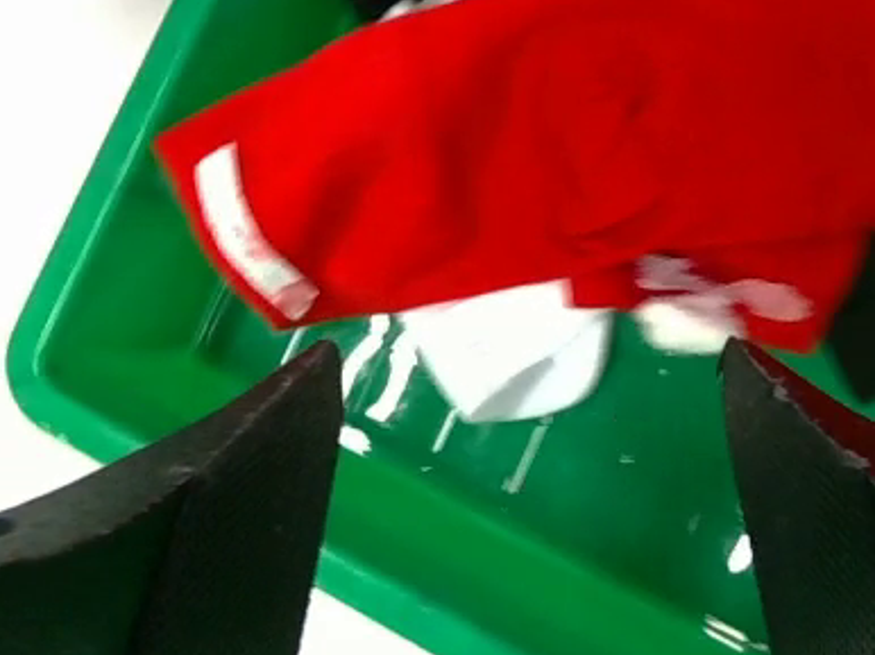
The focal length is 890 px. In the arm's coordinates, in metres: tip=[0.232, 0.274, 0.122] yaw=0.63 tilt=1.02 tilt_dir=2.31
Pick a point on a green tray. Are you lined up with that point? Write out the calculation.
Green tray: at (561, 556)
Spot straight below the gripper: (592, 368)
Gap right in the image ≈ -0.011 m
Gap up in the image ≈ -0.053 m
Image right, in the arm's axes = (cos(yaw), sin(yaw)) = (cos(0.63), sin(0.63)) = (0.808, 0.589)
Image up, in the arm's axes = (-sin(yaw), cos(yaw)) = (-0.589, 0.808)
Move = gap right × image right + gap up × image up = -0.011 × (0.808, 0.589) + (-0.053) × (-0.589, 0.808) = (0.022, -0.049) m
New position = tip + move = (0.232, 0.274) + (0.022, -0.049) = (0.254, 0.225) m
Distance to move = √(0.022² + (-0.049)²) = 0.054 m
Lined up (within 0.02 m)? 0.054 ≥ 0.02, so no
